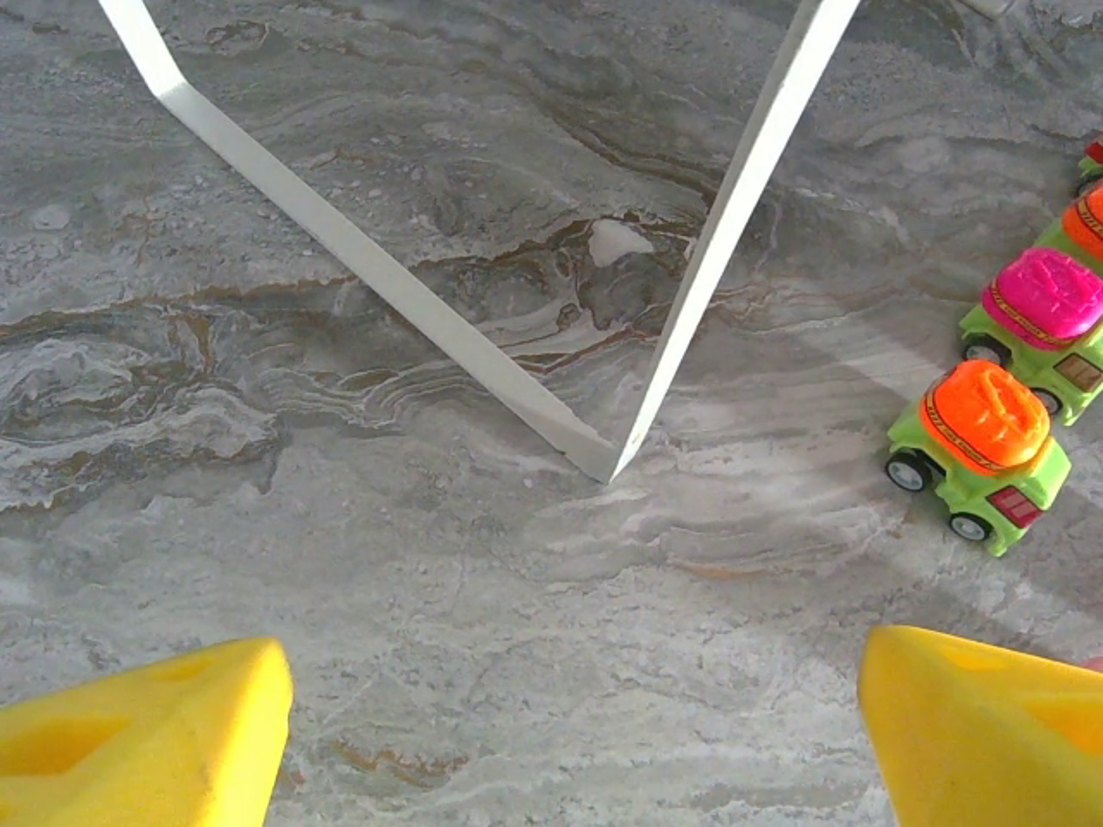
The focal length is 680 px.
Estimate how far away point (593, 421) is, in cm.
20.4
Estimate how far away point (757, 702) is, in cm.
17.9
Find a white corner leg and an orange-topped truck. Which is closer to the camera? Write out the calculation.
White corner leg: at (805, 55), depth ≈ 6.7 cm
Orange-topped truck: at (974, 440), depth ≈ 18.0 cm
Compare the depths: 6.7 < 18.0
Closer to the camera: white corner leg
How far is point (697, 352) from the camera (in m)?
0.22
